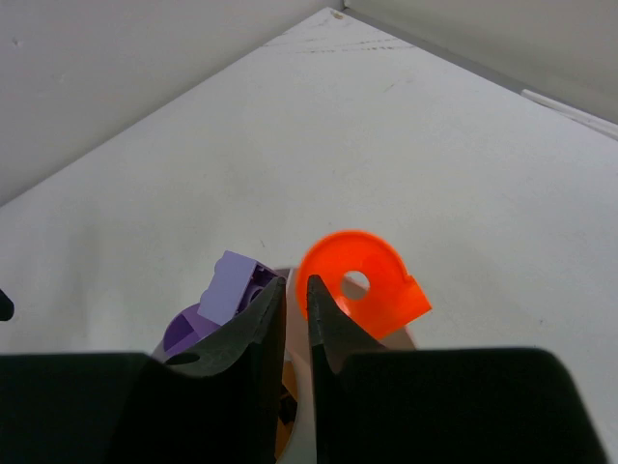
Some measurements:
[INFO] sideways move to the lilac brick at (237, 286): left by 0.03m
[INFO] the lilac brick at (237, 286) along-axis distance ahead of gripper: 0.01m
